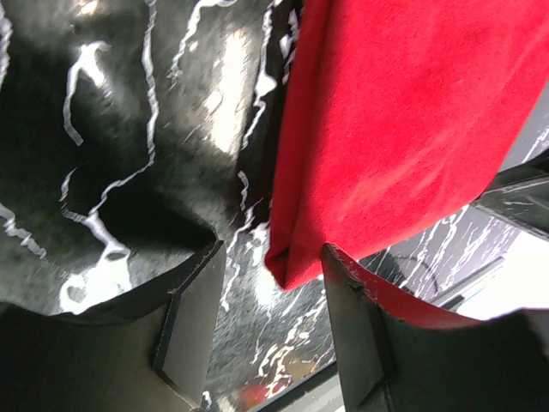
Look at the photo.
Operator: Camera view: the red cloth at (413, 93) left or right of the gripper?
Robot: In this image, the red cloth at (413, 93) sits on the gripper's right.
Operator: Let me know the depth of the red cloth at (413, 93). [inches]
Robot: The red cloth at (413, 93) is at a depth of 5.9 inches.
